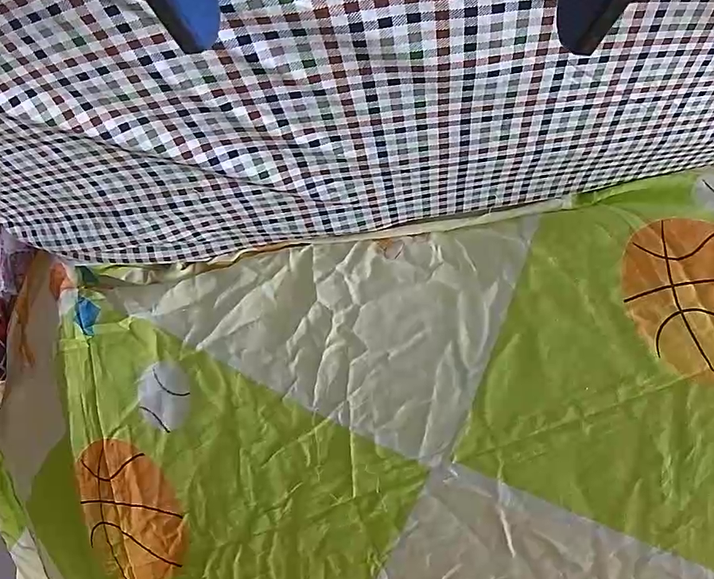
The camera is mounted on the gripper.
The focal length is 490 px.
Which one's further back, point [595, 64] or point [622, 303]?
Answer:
point [622, 303]
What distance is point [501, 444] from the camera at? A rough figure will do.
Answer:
35 centimeters
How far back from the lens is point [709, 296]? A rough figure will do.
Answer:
32 centimeters
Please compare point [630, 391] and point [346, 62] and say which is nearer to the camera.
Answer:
point [346, 62]
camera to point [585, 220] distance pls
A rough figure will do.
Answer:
38 centimeters
